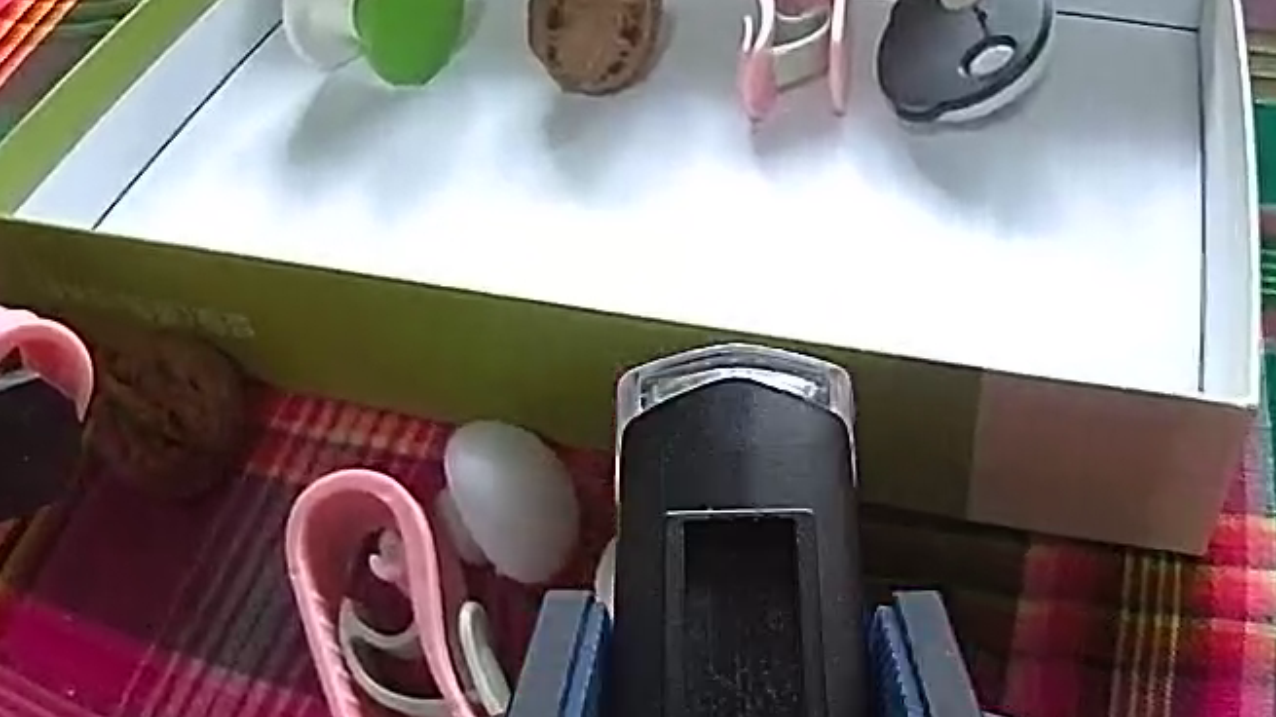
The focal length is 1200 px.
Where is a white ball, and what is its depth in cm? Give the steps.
Position in the image: (515, 513)
Edge pixels: (512, 425), (512, 577)
Size in the image = 577 - 425 = 152 px
Physical size ~ 2.2 cm
Distance = focal length * physical size / size in the image = 1200 * 2.2 / 152 = 17.4 cm
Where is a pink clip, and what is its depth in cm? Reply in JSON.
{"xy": [795, 20], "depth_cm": 25.4}
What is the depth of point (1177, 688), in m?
0.157
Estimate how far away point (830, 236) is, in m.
0.227
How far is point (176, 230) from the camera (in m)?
0.251
